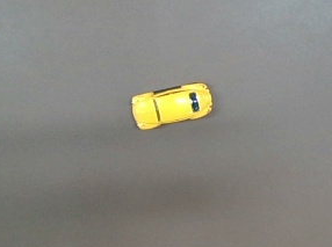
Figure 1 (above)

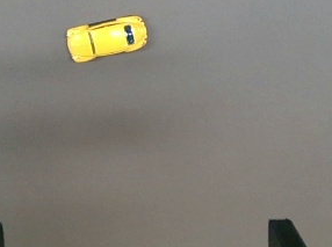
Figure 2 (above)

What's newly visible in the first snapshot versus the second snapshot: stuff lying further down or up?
Up
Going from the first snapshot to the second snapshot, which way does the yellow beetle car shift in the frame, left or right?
Left
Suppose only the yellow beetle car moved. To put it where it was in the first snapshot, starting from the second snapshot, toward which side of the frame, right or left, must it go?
Right
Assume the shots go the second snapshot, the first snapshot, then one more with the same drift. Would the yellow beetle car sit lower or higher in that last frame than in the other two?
Lower
